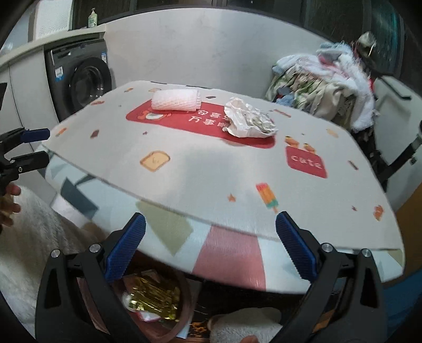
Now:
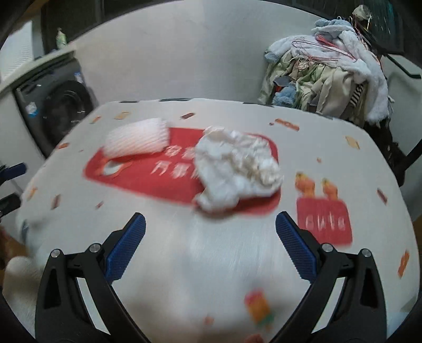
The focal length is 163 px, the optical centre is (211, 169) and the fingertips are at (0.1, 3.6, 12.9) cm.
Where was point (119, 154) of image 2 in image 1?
[162, 107]
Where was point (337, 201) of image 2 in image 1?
[315, 155]
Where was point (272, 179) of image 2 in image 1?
[270, 129]
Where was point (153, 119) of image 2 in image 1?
[192, 89]
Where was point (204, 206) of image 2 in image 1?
[230, 132]
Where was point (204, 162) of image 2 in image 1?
[230, 111]
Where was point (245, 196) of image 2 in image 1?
[254, 133]
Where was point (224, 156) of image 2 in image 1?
[242, 112]
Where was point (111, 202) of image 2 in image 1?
[156, 132]
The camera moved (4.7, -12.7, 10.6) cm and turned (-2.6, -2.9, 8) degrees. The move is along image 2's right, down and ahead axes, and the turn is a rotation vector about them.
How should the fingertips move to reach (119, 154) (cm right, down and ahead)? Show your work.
Same point in image 1: (162, 107)
Lens distortion: too large to triangulate
Depth by eye ≈ 26.4 cm
Right of the camera ≈ -16.9 cm
Down from the camera ≈ -2.6 cm
Offset = (right, down, depth) − fingertips = (-16.9, -2.6, 26.4) − (0.1, 3.6, 12.9) = (-17.0, -6.2, 13.5) cm
Is that point where the fingertips would close? no
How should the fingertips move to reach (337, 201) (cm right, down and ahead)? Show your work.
Same point in image 1: (315, 155)
Lens distortion: too large to triangulate
Depth by eye ≈ 18.9 cm
Right of the camera ≈ 19.4 cm
Down from the camera ≈ 5.0 cm
Offset = (right, down, depth) − fingertips = (19.4, 5.0, 18.9) − (0.1, 3.6, 12.9) = (19.3, 1.4, 6.0) cm
Is that point where the fingertips would close? no
